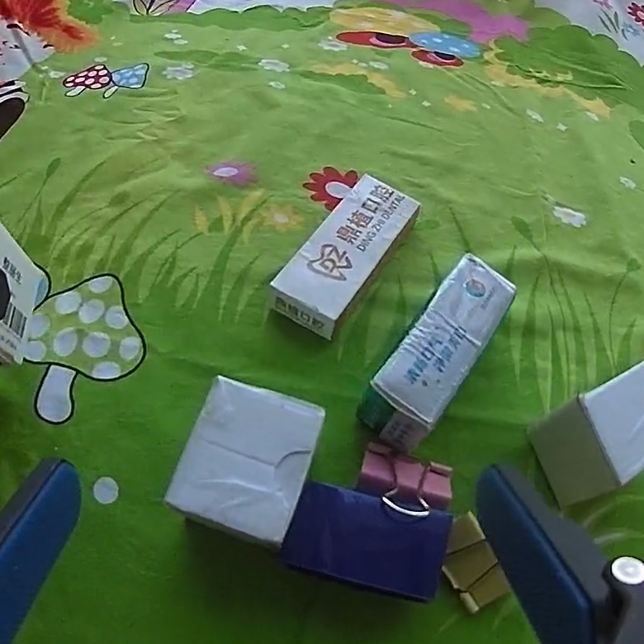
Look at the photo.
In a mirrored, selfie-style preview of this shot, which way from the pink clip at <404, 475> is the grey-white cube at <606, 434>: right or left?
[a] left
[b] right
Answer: [a]
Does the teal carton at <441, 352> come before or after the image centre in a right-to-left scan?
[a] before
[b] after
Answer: [a]
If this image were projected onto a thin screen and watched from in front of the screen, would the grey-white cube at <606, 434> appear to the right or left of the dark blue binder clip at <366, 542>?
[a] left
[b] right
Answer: [b]
